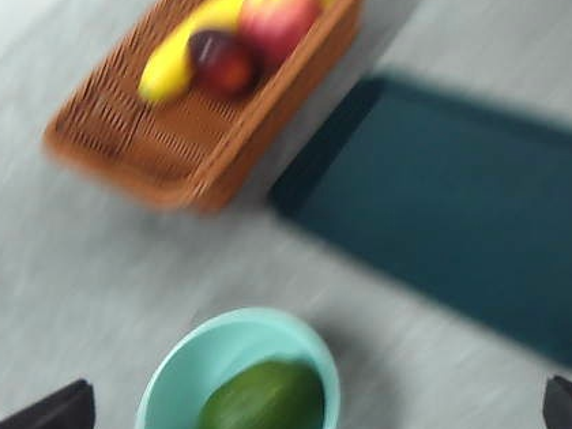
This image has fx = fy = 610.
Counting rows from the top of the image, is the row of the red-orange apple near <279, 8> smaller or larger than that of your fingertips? smaller
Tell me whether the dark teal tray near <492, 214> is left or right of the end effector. right
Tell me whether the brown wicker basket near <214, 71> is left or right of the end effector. left
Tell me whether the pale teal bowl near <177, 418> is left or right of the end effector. left
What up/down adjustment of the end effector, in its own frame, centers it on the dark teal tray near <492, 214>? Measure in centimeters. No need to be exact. 6 centimeters down
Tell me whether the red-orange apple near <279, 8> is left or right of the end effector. left
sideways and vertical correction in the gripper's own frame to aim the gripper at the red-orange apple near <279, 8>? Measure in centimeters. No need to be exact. 3 centimeters left, 7 centimeters up
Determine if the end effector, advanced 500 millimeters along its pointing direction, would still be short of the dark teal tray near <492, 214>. no
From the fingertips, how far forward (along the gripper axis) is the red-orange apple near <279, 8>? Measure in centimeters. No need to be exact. 44 centimeters
